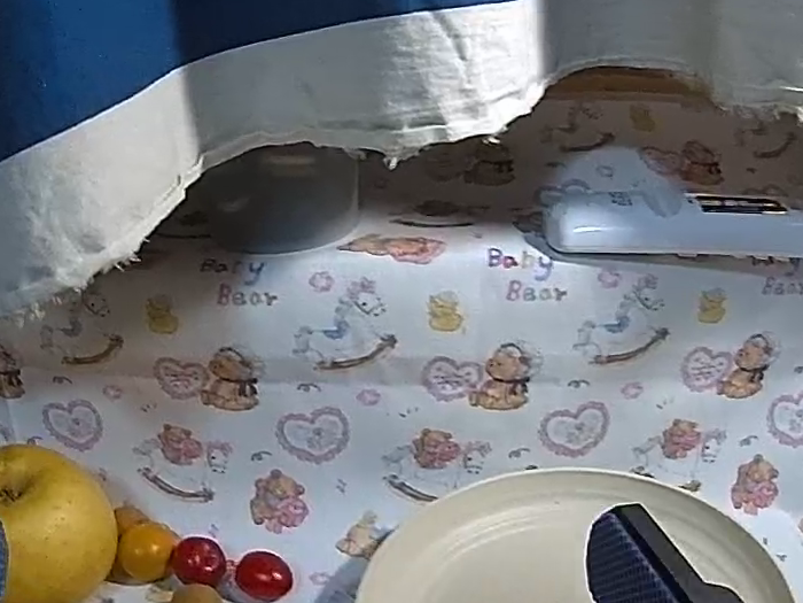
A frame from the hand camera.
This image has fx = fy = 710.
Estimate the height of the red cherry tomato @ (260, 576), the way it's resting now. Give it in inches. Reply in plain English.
It's 0.7 inches tall.
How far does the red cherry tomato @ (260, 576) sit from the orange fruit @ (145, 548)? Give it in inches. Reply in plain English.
About 2.3 inches, straight-line.
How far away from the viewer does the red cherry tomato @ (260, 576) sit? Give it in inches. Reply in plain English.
Approximately 12.2 inches.
